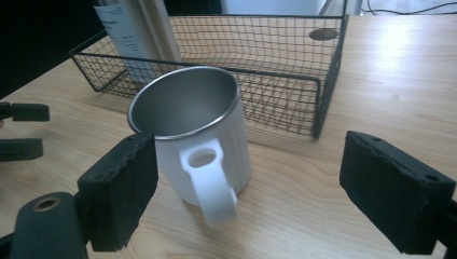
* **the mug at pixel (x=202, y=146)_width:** 74 mm
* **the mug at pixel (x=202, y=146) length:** 124 mm
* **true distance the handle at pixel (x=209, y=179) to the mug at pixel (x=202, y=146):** 24 mm
